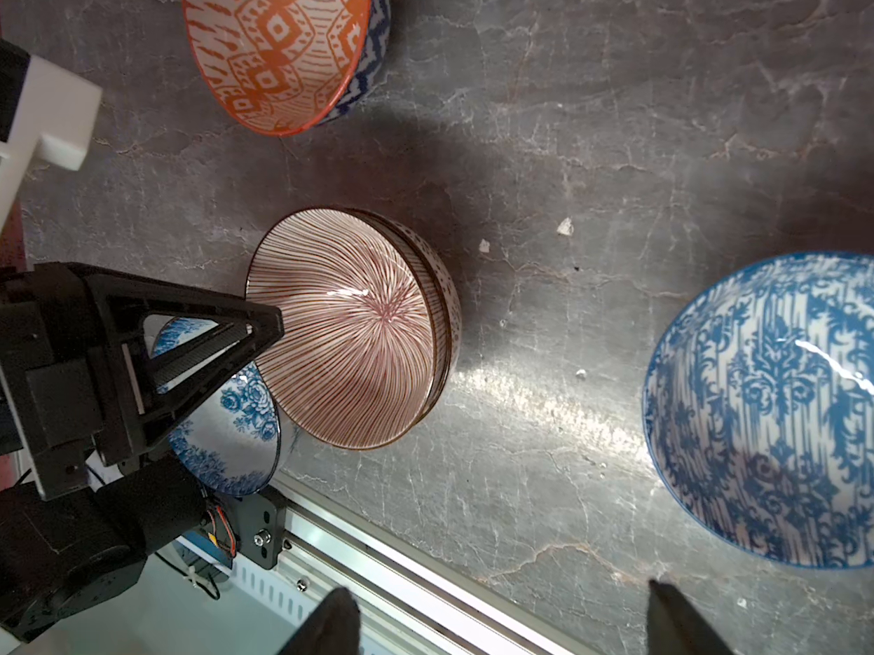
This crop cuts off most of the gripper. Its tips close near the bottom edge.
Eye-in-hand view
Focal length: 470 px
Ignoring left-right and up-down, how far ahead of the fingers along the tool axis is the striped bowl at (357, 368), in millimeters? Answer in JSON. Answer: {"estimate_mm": 178}
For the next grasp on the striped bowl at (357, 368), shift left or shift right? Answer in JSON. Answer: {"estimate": "left"}
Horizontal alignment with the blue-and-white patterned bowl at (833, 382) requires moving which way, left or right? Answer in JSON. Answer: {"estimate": "right"}
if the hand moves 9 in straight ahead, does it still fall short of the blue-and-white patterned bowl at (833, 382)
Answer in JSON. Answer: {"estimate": false}
